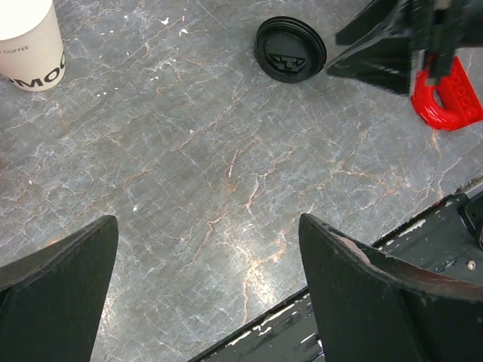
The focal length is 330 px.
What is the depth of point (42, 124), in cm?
34.0
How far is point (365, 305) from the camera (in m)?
0.085
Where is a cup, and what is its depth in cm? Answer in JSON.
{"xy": [9, 28], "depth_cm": 24.1}
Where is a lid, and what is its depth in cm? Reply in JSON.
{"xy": [289, 44], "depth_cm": 41.5}
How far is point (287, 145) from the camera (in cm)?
39.2
